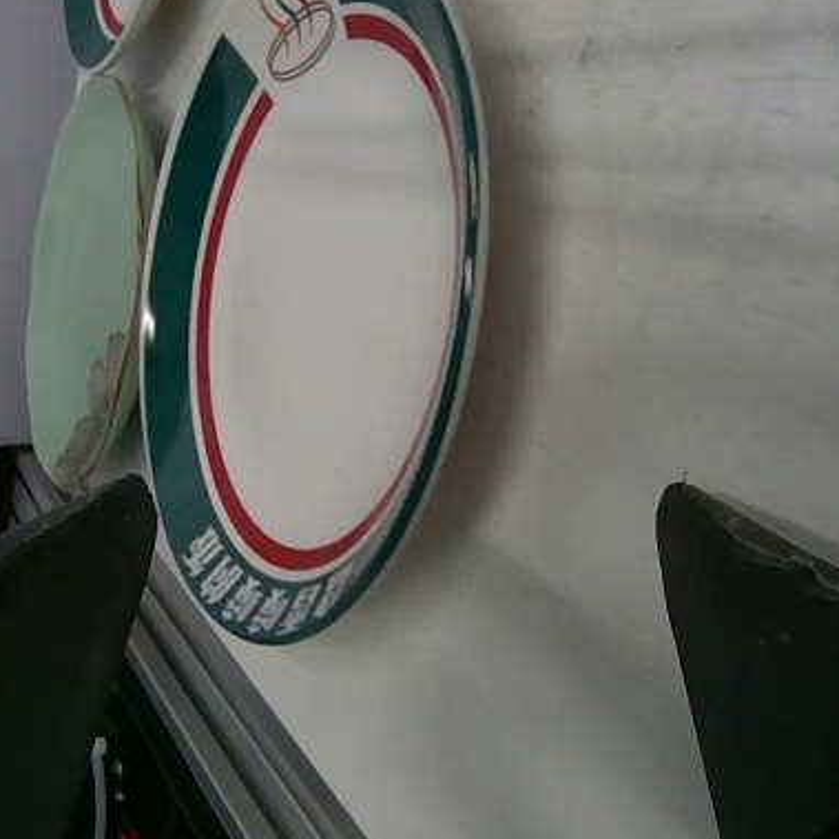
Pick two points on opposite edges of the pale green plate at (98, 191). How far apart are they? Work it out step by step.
True span ≈ 19.3 cm
Edge pixels: (70, 488), (106, 78)
Span in the image = √((106 - 70)² + (488 - 78)²) = 412 px
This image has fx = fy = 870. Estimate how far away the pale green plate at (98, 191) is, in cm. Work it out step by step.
Depth = focal length × true span / span in the image = 870 × 19.3 / 412 = 40.8 cm
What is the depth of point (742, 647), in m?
0.11
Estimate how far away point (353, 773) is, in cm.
23.9
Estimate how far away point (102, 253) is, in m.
0.43
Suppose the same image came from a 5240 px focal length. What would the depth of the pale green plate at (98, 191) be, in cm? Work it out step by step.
Depth = focal length × true span / span in the image = 5240 × 19.3 / 412 = 245.5 cm
